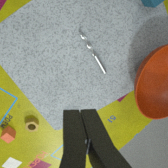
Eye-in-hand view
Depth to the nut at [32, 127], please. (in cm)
About 40.3cm from the camera.
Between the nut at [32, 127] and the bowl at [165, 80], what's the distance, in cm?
About 37.8cm, straight-line.
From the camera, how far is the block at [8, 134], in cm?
Looks like 37.4cm.
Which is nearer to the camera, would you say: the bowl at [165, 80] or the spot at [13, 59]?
I'd say the spot at [13, 59].
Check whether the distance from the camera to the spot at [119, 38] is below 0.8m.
Yes.
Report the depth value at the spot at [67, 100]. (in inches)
It's roughly 15.5in from the lens.
